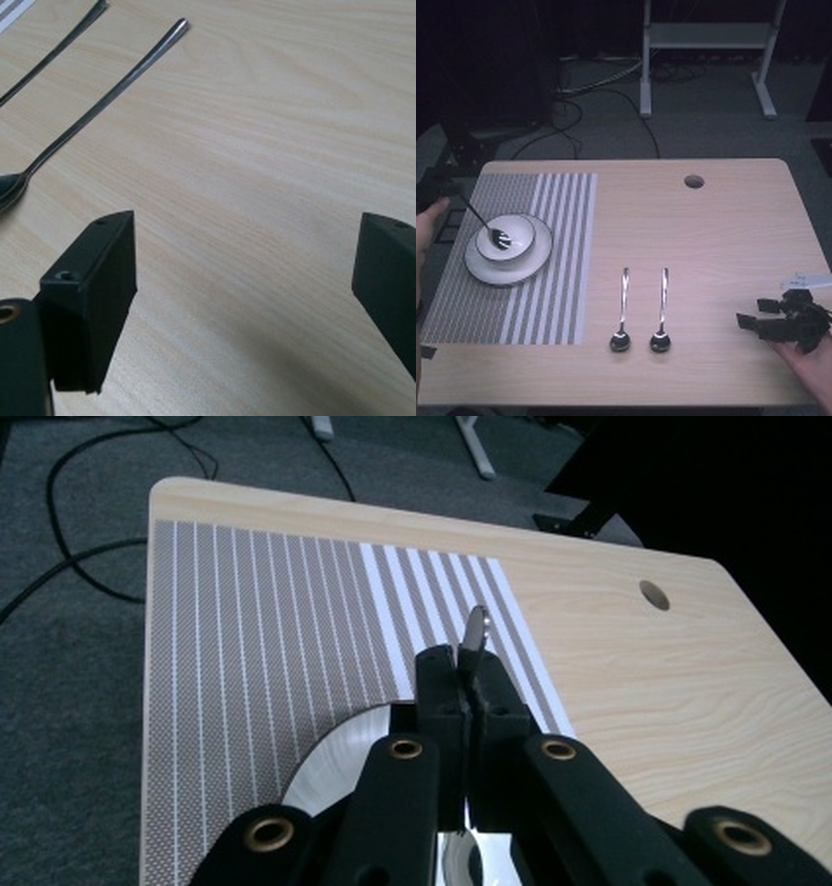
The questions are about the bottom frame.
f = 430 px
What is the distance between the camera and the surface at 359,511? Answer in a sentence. The surface at 359,511 lies at roughly 39.2 centimeters from the camera.
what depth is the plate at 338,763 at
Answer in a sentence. The distance from the camera to the plate at 338,763 is 24.3 centimeters.
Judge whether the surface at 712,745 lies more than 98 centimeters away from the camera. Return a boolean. false
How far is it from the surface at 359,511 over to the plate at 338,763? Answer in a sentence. As the crow flies, the surface at 359,511 to the plate at 338,763 is 24.4 centimeters.
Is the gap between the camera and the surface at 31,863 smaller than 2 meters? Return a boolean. true
